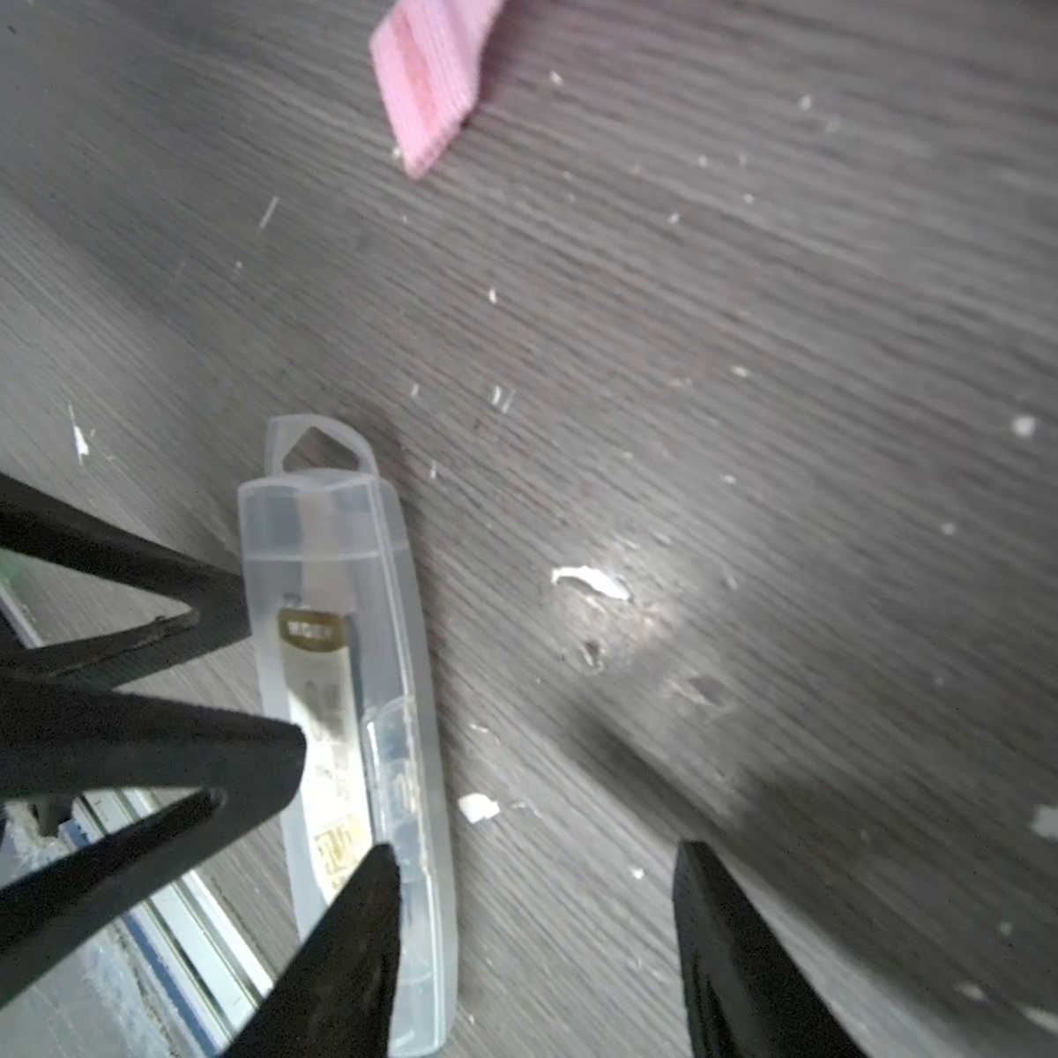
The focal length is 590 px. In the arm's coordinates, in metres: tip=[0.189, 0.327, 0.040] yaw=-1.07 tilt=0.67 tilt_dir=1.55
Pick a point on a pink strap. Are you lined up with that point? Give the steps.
Pink strap: at (428, 38)
Where the gripper would land if it went straight down: (613, 789)
Gap right in the image: about -0.031 m
Gap up in the image: about 0.128 m
Image right, in the arm's axes = (cos(yaw), sin(yaw)) = (cos(-1.07), sin(-1.07)) = (0.480, -0.877)
Image up, in the arm's axes = (-sin(yaw), cos(yaw)) = (0.877, 0.480)
Move = gap right * image right + gap up * image up = -0.031 * (0.480, -0.877) + 0.128 * (0.877, 0.480) = (0.097, 0.089) m
Goal = tip + move = (0.189, 0.327) + (0.097, 0.089) = (0.286, 0.416) m
Length of the move = sqrt(0.097^2 + 0.089^2) = 0.132 m
Lined up (within 0.02 m)? 0.132 >= 0.02, so no
